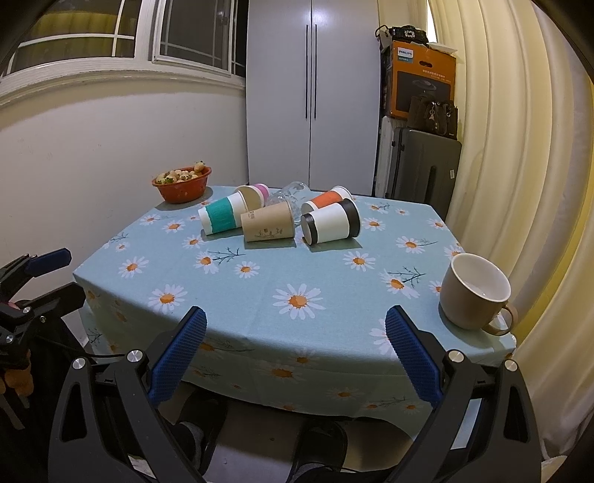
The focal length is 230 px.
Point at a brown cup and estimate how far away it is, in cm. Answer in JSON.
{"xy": [271, 222], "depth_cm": 38.1}
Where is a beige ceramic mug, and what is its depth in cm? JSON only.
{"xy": [479, 285], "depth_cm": 25.6}
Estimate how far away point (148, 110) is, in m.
0.681
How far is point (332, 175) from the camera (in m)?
1.698
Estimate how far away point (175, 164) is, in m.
0.967
